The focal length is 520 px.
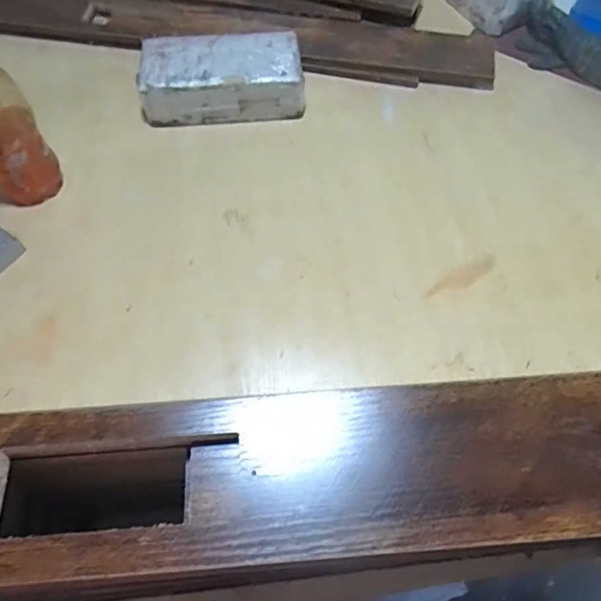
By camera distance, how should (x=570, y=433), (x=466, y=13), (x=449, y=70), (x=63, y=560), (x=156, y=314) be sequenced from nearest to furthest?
1. (x=63, y=560)
2. (x=570, y=433)
3. (x=156, y=314)
4. (x=449, y=70)
5. (x=466, y=13)

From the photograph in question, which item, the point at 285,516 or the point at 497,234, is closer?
the point at 285,516

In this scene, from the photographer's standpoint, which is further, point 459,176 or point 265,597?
point 459,176

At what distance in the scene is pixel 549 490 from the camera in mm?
268

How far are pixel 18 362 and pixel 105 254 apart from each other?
14.6 centimetres

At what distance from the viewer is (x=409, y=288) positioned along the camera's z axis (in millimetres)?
559

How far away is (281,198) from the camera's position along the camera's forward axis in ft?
2.035

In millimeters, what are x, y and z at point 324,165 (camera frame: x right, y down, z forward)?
(30, -168, 645)

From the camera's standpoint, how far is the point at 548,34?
0.733 m

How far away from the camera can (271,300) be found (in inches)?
21.98

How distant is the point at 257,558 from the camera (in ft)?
0.835

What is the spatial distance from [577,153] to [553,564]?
896 millimetres

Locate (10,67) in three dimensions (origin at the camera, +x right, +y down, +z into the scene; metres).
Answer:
(-0.411, -0.331, 0.738)

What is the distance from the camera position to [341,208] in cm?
60.7

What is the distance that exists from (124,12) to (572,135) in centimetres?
65.3

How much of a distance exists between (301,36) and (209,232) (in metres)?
0.341

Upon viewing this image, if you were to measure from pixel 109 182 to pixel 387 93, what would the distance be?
0.387 meters

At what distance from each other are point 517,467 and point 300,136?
0.515m

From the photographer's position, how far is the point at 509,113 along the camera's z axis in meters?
0.698

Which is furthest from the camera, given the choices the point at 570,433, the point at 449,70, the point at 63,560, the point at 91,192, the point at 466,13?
the point at 466,13

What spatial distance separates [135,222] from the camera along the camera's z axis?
0.600m

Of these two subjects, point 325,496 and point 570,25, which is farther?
point 570,25

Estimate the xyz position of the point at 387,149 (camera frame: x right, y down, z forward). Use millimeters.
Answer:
(110, -191, 652)
